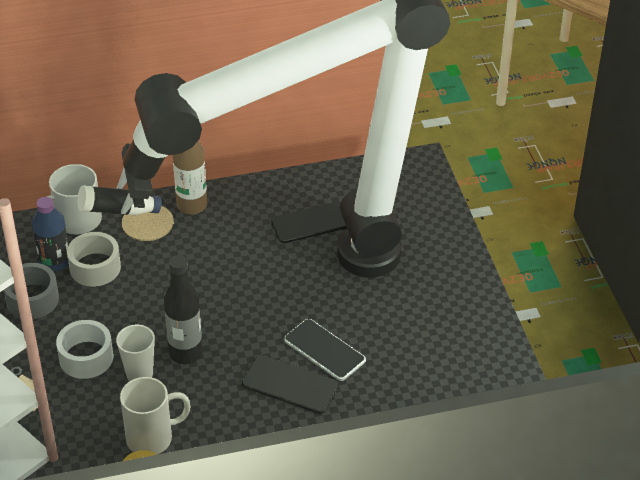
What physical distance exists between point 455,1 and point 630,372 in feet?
10.00

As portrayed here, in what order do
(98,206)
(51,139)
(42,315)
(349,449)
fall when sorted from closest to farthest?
(349,449) < (98,206) < (42,315) < (51,139)

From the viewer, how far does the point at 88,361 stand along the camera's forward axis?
8.836 feet

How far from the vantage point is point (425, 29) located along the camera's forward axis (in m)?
2.52

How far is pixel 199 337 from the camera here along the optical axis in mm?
2724

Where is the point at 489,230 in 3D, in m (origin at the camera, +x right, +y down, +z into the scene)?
(0.464, -0.026, 4.258)

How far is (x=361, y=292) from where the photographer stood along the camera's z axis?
2.87m

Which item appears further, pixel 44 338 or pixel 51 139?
pixel 51 139

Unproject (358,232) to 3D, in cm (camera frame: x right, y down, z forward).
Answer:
(7.0, -1.4, 281.6)

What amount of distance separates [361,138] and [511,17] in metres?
1.11

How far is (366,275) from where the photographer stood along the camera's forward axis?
289.0cm

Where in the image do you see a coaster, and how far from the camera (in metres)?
(148,225), 2.986 metres

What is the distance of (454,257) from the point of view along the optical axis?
9.634ft

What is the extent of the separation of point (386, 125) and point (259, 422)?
21.80 inches

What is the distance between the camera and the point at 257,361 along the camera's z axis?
107.98 inches

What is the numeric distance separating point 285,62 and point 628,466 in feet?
2.71

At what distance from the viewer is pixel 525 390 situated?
2066 millimetres

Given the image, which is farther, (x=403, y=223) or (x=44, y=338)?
(x=403, y=223)
